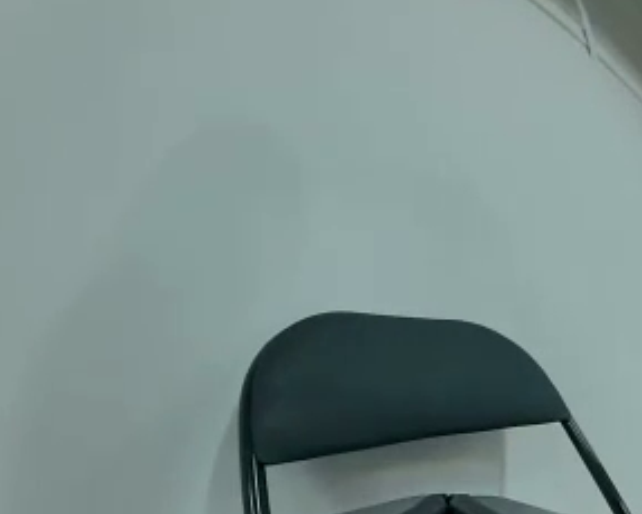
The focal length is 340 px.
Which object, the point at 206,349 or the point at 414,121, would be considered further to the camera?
the point at 414,121

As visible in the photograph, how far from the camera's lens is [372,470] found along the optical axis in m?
0.409

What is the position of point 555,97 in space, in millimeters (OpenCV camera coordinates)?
(645, -522, 831)

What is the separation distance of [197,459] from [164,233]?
28.0cm

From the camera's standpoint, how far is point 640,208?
0.842m

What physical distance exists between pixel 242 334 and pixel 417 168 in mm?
396

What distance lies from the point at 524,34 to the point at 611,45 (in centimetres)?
92.2

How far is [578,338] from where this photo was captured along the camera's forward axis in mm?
584

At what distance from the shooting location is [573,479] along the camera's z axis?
0.460 m

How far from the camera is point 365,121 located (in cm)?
58.9

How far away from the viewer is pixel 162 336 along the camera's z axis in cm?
41.7

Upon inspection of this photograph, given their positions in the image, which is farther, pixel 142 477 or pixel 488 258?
pixel 488 258

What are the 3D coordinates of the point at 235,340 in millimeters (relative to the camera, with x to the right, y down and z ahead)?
(-109, 101, 432)

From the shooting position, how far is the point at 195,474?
37.2 cm

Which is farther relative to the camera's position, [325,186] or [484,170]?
[484,170]

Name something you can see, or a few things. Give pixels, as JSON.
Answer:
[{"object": "white wall", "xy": [68, 215]}, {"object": "backrest", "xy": [401, 381]}]

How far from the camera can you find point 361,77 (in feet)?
2.029

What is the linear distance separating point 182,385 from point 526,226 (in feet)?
2.224
